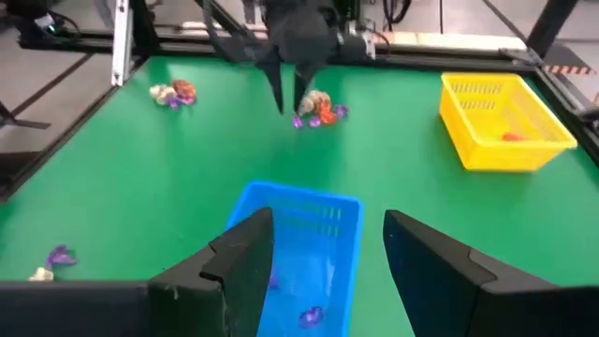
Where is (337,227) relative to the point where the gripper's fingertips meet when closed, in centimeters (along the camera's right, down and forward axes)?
(2.4, 3.8, 19.2)

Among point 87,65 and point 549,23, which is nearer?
point 549,23

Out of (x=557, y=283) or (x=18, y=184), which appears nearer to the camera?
(x=557, y=283)

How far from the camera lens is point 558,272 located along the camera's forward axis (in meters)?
0.291

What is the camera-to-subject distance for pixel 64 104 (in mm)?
1929

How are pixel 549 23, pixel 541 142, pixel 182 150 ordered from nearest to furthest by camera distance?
pixel 541 142 → pixel 182 150 → pixel 549 23

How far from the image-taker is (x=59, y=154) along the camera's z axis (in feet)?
1.343

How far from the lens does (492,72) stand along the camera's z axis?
542 millimetres

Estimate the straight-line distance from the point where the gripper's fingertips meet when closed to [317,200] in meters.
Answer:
0.178

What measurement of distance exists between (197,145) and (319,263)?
0.240 metres

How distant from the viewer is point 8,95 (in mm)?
1999

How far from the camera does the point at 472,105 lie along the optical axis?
461mm

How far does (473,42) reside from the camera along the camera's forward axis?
619mm

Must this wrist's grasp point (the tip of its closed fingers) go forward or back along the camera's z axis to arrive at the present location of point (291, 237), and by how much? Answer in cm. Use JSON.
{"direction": "forward", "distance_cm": 20.5}

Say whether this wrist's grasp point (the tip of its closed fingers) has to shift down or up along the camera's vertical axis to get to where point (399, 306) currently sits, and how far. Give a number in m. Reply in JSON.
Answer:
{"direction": "down", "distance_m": 0.103}

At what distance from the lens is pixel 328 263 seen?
0.966 feet

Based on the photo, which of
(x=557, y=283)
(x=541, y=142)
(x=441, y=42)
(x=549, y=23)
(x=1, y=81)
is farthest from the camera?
(x=1, y=81)

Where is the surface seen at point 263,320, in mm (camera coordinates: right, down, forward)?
(-33, 128, 256)

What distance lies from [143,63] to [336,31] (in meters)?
0.431

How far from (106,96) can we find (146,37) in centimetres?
15.5

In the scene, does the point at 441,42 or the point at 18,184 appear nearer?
the point at 18,184

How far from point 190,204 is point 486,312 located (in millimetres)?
337

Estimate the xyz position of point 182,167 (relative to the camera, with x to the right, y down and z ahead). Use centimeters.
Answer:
(-15.4, -0.3, 39.3)

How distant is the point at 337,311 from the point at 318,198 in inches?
3.82

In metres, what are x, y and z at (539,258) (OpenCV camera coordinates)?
(0.238, 0.089, 0.302)

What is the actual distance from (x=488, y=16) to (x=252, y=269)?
12.919 ft

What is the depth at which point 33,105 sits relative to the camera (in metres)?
1.923
